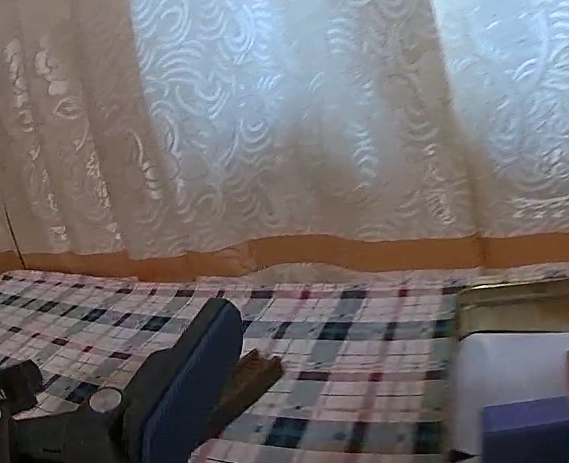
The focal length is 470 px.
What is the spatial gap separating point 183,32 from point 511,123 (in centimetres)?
28.8

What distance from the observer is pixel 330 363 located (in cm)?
31.0

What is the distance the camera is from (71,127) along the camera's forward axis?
473 millimetres

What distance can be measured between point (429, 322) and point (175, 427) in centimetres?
27.9

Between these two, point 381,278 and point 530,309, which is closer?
point 530,309

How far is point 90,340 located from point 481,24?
0.421 m

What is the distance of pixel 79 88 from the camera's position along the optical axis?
453 mm

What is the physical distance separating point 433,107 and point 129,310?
13.28 inches

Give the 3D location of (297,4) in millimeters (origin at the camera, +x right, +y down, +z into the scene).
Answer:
(3, -188, 359)

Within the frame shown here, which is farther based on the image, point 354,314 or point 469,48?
point 354,314

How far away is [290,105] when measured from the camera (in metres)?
0.408

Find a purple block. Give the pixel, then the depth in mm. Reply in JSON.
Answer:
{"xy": [521, 439], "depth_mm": 156}

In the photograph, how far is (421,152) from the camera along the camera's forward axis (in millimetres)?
348

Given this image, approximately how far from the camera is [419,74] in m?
0.318

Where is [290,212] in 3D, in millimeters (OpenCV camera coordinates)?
(6, -18, 443)

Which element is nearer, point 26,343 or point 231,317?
point 231,317

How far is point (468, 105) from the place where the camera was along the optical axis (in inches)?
13.00

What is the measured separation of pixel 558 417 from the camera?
0.154 m
